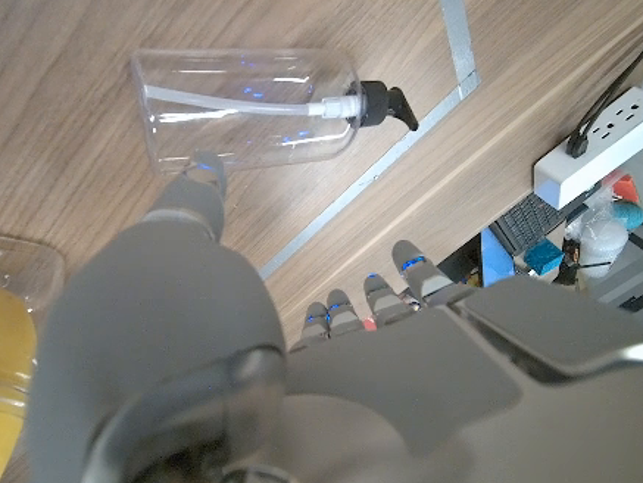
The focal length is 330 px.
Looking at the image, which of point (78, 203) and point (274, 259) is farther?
point (274, 259)

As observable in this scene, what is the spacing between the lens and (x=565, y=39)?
1.192 feet

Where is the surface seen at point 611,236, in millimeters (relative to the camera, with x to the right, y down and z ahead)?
(1082, -14, 1375)

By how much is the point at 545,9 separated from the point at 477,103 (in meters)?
0.082

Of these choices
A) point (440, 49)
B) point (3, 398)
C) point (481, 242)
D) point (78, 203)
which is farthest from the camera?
point (481, 242)

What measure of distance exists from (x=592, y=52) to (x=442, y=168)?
0.601ft

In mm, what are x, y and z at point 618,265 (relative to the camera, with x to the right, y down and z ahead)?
(1447, 115, 1793)

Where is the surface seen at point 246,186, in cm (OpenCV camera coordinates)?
(-7.1, -4.7, 29.7)

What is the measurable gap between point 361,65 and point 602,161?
38.0 centimetres

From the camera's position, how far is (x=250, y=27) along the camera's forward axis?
0.718 ft

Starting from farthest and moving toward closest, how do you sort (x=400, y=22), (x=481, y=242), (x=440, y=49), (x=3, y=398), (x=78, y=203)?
(x=481, y=242)
(x=440, y=49)
(x=400, y=22)
(x=78, y=203)
(x=3, y=398)

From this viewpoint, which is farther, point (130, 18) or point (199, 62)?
point (199, 62)

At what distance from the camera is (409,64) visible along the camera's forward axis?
0.969 feet

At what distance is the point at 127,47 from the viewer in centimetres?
19.2

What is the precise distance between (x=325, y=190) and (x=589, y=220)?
1.417 meters

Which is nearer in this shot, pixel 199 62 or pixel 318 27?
pixel 199 62

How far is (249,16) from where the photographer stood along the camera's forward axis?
21.5 cm

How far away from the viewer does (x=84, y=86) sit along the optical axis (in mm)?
193

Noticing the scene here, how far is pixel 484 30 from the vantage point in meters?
0.310

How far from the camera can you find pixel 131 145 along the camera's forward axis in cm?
22.8

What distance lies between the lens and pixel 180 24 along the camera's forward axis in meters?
0.199

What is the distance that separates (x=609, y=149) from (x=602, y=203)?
3.569 feet

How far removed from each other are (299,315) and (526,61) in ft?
1.252
